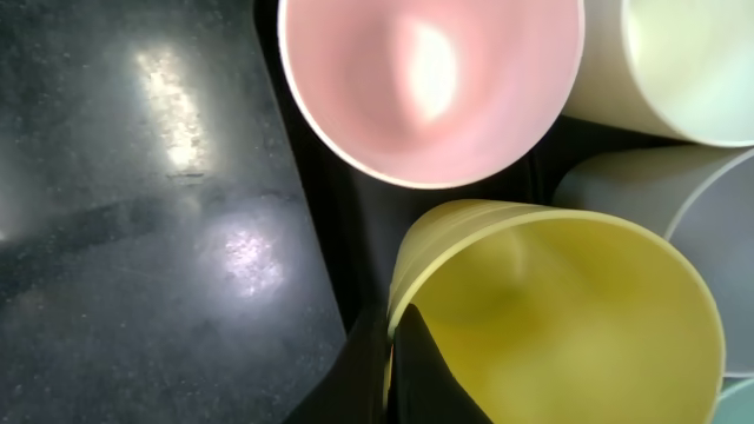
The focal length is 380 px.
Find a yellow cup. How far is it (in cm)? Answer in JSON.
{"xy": [554, 318], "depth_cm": 14.3}
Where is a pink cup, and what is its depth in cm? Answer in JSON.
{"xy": [430, 87], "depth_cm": 17.0}
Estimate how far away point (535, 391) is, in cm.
13.3
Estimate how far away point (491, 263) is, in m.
0.166
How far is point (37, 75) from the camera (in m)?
0.168
